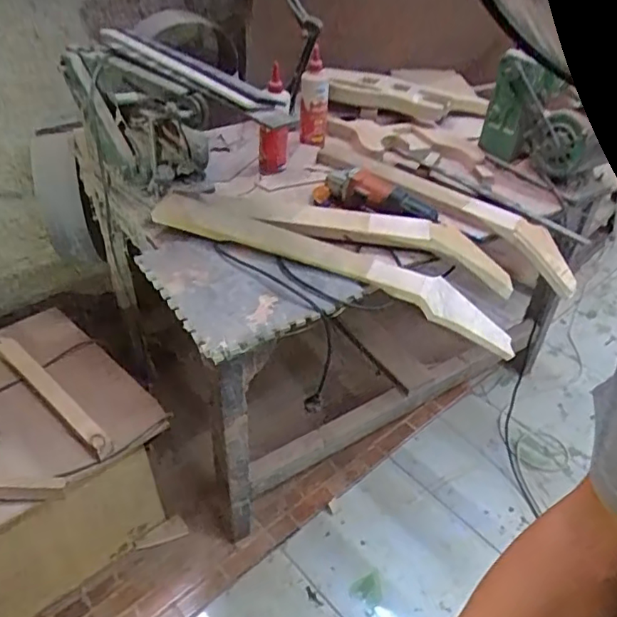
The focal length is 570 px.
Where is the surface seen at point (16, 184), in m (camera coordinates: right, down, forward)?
(-0.704, -0.299, 1.367)

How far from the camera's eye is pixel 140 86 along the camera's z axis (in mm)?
1015

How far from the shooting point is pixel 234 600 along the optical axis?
4.081ft

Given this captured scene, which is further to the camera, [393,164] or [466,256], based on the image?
[393,164]

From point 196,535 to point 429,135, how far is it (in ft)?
3.757

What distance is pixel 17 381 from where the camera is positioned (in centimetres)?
125.3

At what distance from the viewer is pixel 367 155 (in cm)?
138.6

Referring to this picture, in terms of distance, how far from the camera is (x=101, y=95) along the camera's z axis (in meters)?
1.015

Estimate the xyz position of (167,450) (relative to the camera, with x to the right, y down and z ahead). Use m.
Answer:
(-0.368, 0.372, 1.485)

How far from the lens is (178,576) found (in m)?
1.277

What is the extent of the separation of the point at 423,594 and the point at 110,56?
128.7 centimetres

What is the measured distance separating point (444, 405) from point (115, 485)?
3.112ft

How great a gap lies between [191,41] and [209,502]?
116.5cm

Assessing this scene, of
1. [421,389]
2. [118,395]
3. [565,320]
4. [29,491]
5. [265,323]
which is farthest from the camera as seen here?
[565,320]

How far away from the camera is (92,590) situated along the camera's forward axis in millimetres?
1223

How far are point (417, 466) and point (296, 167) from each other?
2.825 ft

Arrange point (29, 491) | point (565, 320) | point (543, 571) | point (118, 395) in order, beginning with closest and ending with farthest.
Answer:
point (543, 571), point (29, 491), point (118, 395), point (565, 320)

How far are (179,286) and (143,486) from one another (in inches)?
23.06

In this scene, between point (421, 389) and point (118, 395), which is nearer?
point (118, 395)

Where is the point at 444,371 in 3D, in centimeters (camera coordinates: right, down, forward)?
(36.8, 17.0, 153.3)

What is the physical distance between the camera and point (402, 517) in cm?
143.0

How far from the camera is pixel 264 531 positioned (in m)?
1.375

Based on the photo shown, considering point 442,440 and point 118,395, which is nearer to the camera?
point 118,395
